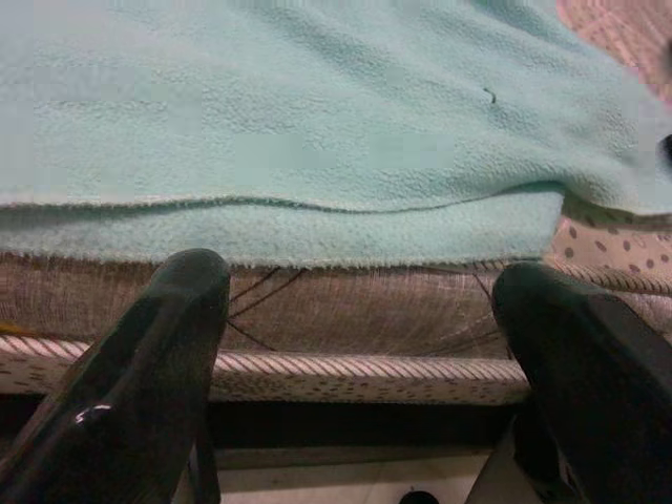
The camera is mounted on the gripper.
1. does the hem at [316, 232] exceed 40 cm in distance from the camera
no
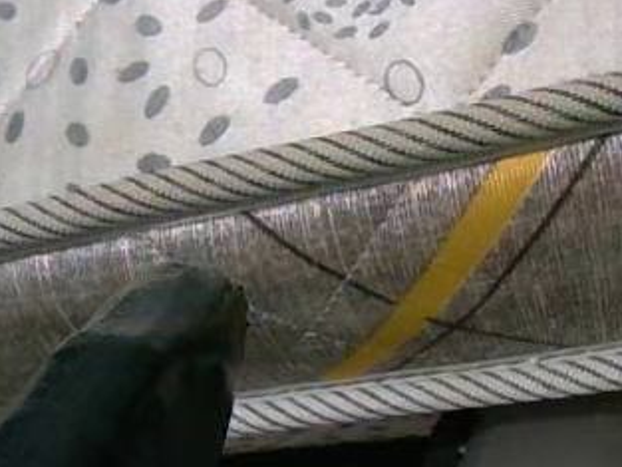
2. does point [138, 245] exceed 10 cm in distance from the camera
yes
